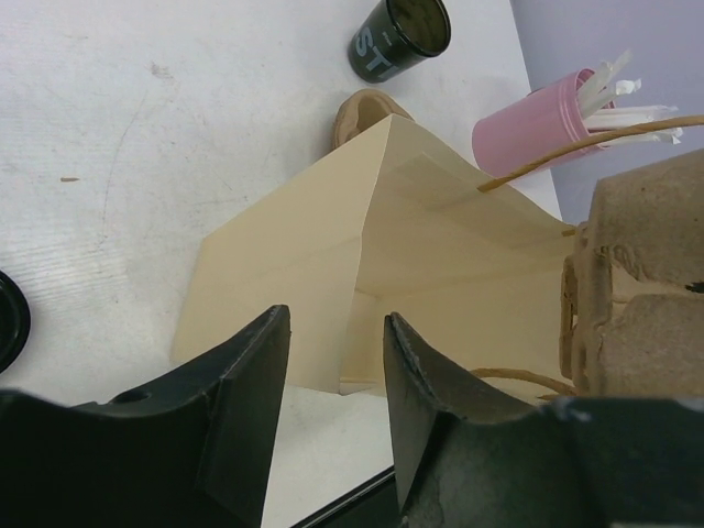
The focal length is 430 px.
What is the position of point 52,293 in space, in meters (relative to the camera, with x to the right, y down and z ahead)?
(-0.227, 0.019, 0.327)

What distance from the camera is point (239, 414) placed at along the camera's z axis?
8.5cm

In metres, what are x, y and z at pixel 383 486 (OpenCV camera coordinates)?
(0.037, 0.240, 0.475)

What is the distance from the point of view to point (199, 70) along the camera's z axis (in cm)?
41.6

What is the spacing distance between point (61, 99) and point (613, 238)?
0.406 m

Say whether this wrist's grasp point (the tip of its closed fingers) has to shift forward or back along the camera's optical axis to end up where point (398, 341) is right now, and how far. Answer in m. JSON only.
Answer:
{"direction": "back", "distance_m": 0.038}

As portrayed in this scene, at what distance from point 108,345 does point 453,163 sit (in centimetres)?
30.1

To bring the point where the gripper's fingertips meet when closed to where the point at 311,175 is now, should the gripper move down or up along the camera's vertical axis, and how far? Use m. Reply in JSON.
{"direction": "up", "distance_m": 0.064}

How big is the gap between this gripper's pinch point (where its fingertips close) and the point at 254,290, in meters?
0.110

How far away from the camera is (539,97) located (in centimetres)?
55.9

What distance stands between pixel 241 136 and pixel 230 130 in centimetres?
1.2

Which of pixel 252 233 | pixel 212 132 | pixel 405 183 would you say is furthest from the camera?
pixel 212 132

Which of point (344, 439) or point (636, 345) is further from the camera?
point (344, 439)

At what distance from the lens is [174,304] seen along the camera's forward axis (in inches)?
14.80

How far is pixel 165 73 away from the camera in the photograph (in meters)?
0.397

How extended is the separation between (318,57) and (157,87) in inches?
7.59

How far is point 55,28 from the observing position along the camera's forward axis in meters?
0.351

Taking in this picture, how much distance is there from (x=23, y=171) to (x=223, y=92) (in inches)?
7.42

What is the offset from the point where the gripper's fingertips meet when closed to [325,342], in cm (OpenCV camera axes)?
(-0.5, 1.2, 2.0)

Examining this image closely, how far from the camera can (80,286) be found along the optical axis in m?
0.338

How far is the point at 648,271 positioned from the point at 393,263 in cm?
26.5

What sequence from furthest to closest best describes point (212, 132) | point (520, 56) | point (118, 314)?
point (520, 56) → point (212, 132) → point (118, 314)

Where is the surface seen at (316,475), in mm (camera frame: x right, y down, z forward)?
(-33, 206, 430)

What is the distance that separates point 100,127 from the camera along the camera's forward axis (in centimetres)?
36.1

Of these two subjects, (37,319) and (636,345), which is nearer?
(636,345)

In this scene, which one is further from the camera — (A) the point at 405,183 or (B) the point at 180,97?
(B) the point at 180,97

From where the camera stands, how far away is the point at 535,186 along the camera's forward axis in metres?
0.720
